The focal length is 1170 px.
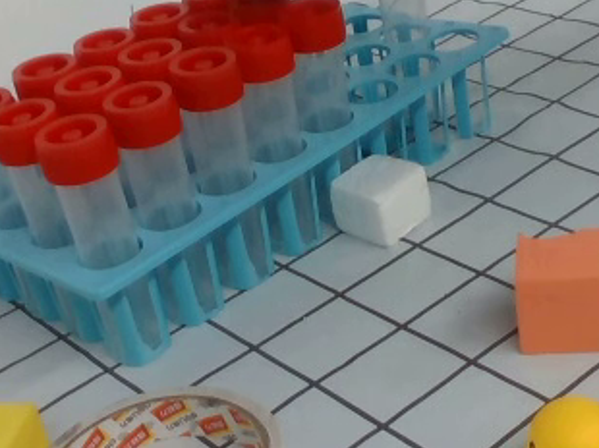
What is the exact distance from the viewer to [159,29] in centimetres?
54.4

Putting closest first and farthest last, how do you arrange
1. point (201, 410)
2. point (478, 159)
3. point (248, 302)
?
point (201, 410)
point (248, 302)
point (478, 159)

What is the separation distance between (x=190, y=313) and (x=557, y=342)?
162 mm

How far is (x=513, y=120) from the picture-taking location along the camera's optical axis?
0.67 meters

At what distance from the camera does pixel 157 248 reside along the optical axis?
19.22 inches

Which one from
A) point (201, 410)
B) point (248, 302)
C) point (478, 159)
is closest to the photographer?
point (201, 410)

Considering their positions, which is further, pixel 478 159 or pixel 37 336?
pixel 478 159

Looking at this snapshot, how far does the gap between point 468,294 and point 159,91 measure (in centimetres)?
16.2

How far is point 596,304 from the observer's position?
1.498 feet

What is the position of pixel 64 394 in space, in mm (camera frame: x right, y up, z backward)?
(-100, -73, -504)

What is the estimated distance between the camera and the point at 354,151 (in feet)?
1.88

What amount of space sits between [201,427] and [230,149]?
0.12m

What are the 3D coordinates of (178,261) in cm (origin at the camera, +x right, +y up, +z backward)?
(-5.1, -1.6, -50.1)

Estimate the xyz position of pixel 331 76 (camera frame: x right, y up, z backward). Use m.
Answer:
(0.015, 0.068, -0.545)

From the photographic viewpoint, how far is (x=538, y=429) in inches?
14.98

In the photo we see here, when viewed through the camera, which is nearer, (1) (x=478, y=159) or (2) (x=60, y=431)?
(2) (x=60, y=431)

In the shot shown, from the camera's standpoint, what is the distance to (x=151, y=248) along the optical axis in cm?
48.9

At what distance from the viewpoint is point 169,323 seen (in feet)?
1.74

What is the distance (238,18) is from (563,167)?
0.634 ft

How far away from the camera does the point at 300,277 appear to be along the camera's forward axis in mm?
555

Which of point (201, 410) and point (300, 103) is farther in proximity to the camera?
point (300, 103)

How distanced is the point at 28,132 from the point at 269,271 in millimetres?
138

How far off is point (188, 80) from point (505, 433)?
0.628 feet
